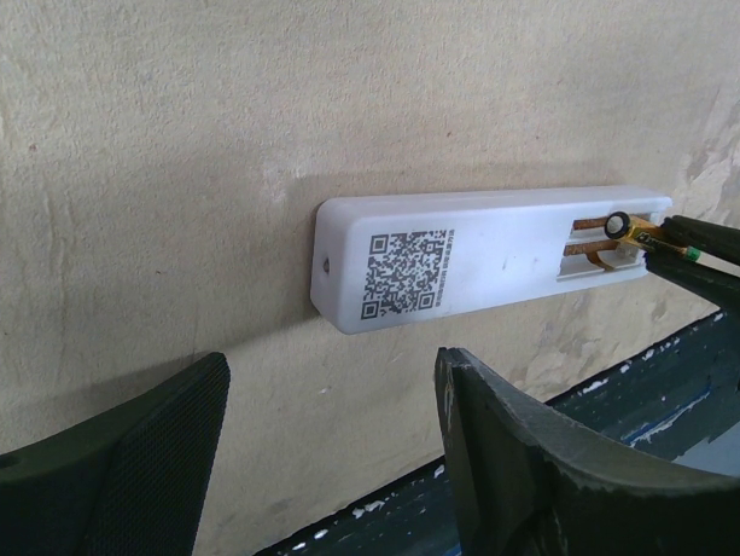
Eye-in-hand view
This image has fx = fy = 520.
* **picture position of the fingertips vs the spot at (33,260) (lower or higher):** Lower.
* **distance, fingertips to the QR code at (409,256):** 3.5 cm.
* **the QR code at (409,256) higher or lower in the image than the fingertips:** Higher.
